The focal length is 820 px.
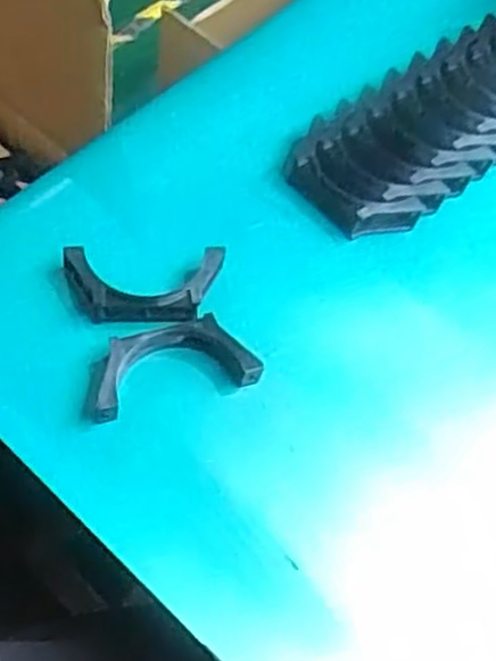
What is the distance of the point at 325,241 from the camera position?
1.752ft

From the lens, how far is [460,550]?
444 mm

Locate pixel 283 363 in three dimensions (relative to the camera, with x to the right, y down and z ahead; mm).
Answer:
(19, 20, 482)

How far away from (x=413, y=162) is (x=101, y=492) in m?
0.282

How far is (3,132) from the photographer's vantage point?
2.175 feet

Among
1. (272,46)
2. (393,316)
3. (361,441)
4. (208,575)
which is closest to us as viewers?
(208,575)

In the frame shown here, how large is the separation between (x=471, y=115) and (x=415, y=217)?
8.7cm

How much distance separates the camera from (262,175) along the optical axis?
54.7cm

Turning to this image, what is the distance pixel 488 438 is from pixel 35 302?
10.60 inches

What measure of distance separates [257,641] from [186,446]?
11.0 cm

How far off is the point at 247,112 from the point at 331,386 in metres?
0.196

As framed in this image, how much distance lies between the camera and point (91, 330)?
47.0 cm

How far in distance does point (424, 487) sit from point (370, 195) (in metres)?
0.181

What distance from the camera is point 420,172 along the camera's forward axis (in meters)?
0.542

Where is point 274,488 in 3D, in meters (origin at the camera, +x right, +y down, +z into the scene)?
(0.014, 0.086, 0.446)

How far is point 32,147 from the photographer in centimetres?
67.0

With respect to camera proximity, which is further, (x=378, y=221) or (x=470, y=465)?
(x=378, y=221)

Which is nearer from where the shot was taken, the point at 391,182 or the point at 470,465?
the point at 470,465

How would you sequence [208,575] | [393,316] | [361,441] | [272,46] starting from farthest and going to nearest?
[272,46] > [393,316] > [361,441] > [208,575]

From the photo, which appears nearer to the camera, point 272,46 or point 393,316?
point 393,316

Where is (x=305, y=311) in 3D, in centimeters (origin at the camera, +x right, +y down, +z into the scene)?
(3.3, -1.0, 50.9)

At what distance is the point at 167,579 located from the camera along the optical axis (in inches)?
16.36

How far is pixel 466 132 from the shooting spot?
0.570m
